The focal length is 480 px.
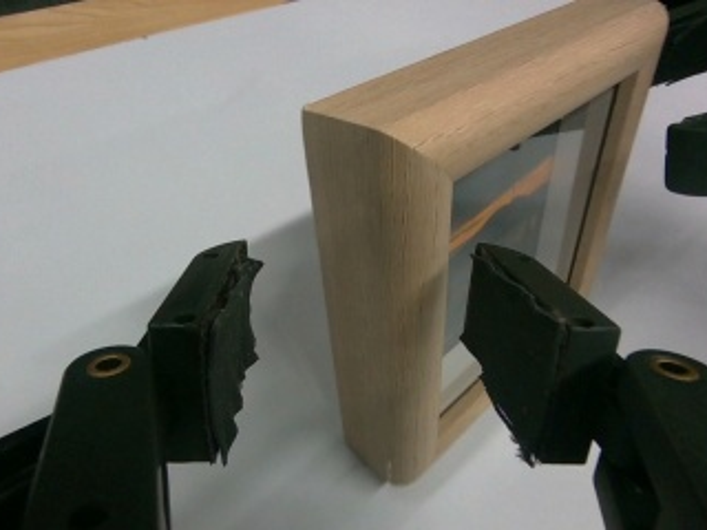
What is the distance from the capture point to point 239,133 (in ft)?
0.851

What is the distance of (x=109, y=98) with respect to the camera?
0.842ft

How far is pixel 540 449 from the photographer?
78mm

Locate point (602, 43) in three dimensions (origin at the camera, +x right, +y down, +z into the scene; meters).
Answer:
(0.058, -0.052, 0.117)

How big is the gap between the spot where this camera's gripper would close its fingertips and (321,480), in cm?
8.4

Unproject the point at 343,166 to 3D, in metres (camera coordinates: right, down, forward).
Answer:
(-0.002, -0.018, 0.088)

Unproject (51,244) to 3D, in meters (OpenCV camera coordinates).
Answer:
(-0.130, -0.009, 0.195)

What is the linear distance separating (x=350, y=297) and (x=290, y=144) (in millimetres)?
173

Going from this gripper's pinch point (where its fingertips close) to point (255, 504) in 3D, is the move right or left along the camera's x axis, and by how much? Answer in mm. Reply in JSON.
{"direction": "left", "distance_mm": 33}

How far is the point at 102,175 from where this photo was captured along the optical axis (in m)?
0.223

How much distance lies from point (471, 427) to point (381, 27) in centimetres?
29.6

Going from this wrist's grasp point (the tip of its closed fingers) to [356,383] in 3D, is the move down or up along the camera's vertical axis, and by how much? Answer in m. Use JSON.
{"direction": "down", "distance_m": 0.026}

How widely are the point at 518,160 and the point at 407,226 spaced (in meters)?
0.041

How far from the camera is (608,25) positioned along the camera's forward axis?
124mm

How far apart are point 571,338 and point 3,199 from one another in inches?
9.23

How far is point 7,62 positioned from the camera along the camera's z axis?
288mm

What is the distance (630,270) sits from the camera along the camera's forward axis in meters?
0.255

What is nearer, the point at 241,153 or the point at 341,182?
the point at 341,182

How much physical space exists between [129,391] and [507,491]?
0.513 ft

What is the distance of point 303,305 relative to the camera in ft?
0.667

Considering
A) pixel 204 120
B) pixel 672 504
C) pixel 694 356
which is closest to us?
pixel 672 504

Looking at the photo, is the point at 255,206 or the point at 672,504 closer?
the point at 672,504

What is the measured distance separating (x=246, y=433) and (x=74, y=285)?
9.3 cm

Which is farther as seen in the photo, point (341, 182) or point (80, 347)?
point (80, 347)

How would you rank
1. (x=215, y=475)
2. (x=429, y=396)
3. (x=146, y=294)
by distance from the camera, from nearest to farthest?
1. (x=429, y=396)
2. (x=215, y=475)
3. (x=146, y=294)

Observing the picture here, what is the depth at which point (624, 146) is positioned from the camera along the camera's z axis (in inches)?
6.58

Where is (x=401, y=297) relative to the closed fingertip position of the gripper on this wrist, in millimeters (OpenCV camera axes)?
(9, -1, -12)
